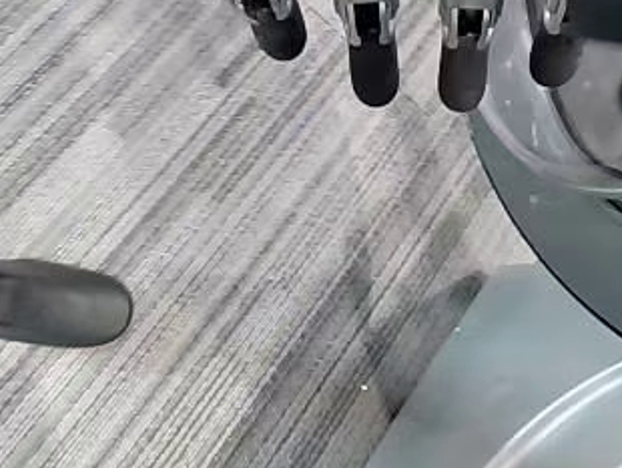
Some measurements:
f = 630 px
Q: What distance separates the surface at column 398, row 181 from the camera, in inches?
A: Maybe 23.7 in.
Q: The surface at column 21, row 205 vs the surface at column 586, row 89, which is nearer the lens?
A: The surface at column 586, row 89 is nearer.
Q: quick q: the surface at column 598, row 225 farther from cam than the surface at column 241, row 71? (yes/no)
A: No.
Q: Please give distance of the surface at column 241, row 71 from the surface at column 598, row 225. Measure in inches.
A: Just about 14.1 in.
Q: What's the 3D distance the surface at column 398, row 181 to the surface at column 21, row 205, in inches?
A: About 12.3 in, straight-line.
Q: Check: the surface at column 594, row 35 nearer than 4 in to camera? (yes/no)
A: Yes.
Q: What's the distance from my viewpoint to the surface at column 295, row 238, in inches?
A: 23.0 in or so.
